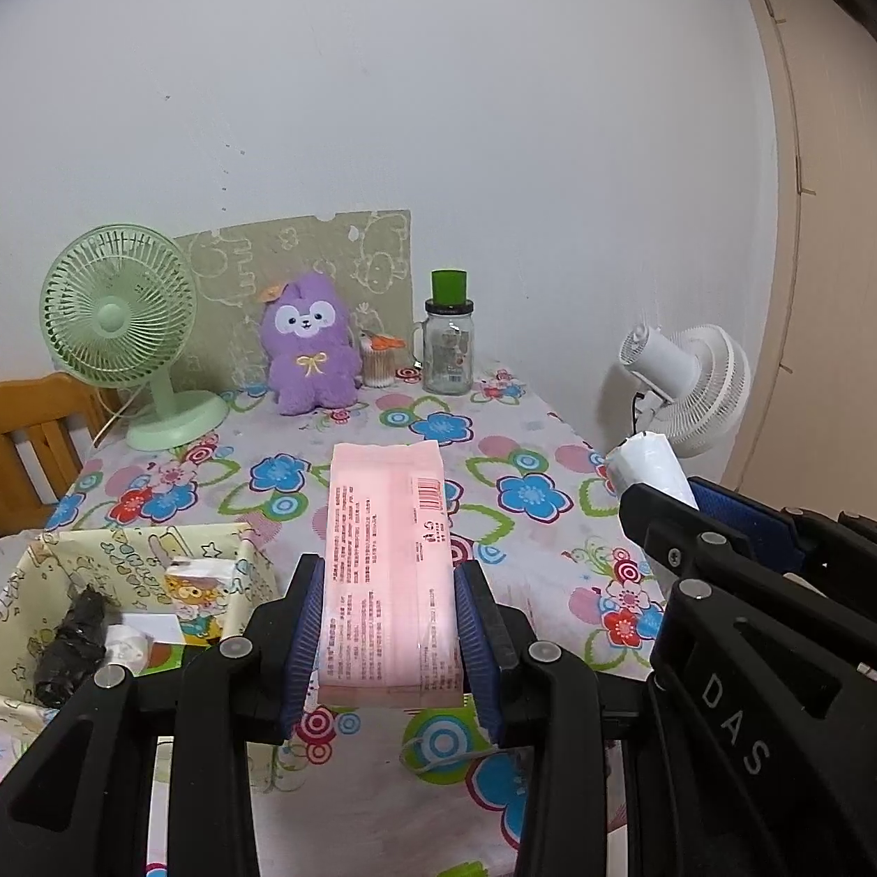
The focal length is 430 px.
**Question:** Suppose the green desk fan near x=120, y=289 stays put and the pink plastic-wrapped soft pack is blown away from it. Would the pink plastic-wrapped soft pack drift to the right in the photo?
**Answer:** yes

**Question:** To push the white fan near x=697, y=371 toward the pink plastic-wrapped soft pack, should I put my hand on the right or left side of the white fan near x=697, y=371, as seen from the camera?
**Answer:** right

**Question:** Does hugging the right side of the frame give more or less clearance from the white fan near x=697, y=371 than hugging the left side?
**Answer:** less

**Question:** Moving sideways, through which edge could the purple plush toy leave the frame only after the longer trip: right or left?
**Answer:** right

**Question:** With a depth crop keeping only points closer than some threshold, which of the pink plastic-wrapped soft pack or the purple plush toy could be kept while the other is removed?
**Answer:** the pink plastic-wrapped soft pack

**Question:** From the viewpoint of someone looking back toward the camera, is the purple plush toy on their left or right?
**Answer:** right

